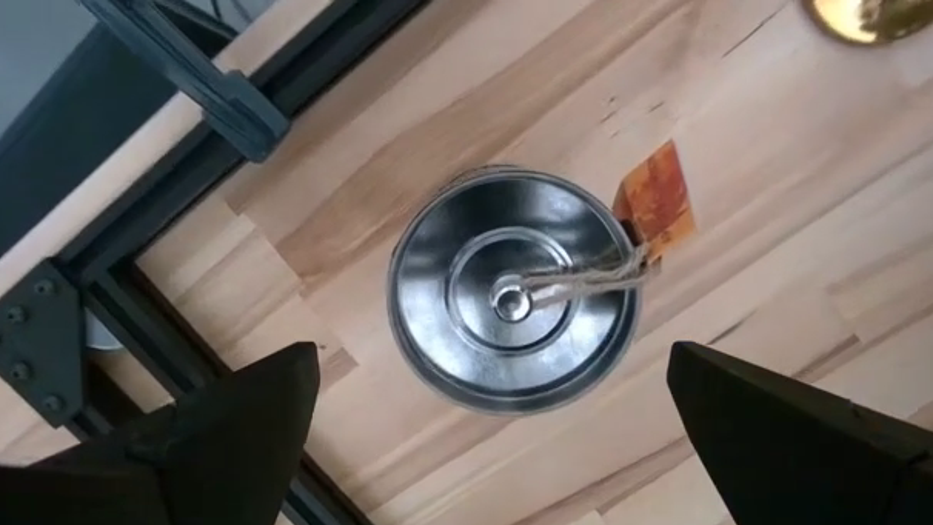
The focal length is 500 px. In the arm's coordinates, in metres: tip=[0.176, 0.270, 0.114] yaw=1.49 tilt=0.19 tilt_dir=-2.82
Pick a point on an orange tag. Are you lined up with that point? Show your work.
Orange tag: pixel (653, 210)
Spot straight below the gripper: (498, 323)
Offset right in the image ~ 0.047 m
Offset up in the image ~ 0.033 m
Image right, in the arm's axes = (cos(yaw), sin(yaw)) = (cos(1.49), sin(1.49)) = (0.081, 0.997)
Image up, in the arm's axes = (-sin(yaw), cos(yaw)) = (-0.997, 0.081)
Move = offset right * image right + offset up * image up = 0.047 * (0.081, 0.997) + 0.033 * (-0.997, 0.081) = (-0.029, 0.050) m
New position = tip + move = (0.176, 0.270) + (-0.029, 0.050) = (0.147, 0.320) m
Length of the move = sqrt((-0.029)**2 + 0.050**2) = 0.058 m
Lined up (within 0.02 m)? 0.058 >= 0.02, so no
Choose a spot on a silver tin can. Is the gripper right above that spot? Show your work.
Silver tin can: pixel (513, 359)
Spot straight below the gripper: (498, 323)
Offset right in the image ~ 0.005 m
Offset up in the image ~ -0.013 m
Image right, in the arm's axes = (cos(yaw), sin(yaw)) = (cos(1.49), sin(1.49)) = (0.081, 0.997)
Image up, in the arm's axes = (-sin(yaw), cos(yaw)) = (-0.997, 0.081)
Move = offset right * image right + offset up * image up = 0.005 * (0.081, 0.997) + (-0.013) * (-0.997, 0.081) = (0.013, 0.004) m
New position = tip + move = (0.176, 0.270) + (0.013, 0.004) = (0.189, 0.274) m
Length of the move = sqrt(0.013**2 + 0.004**2) = 0.014 m
Lined up (within 0.02 m)? 0.014 < 0.02, so yes
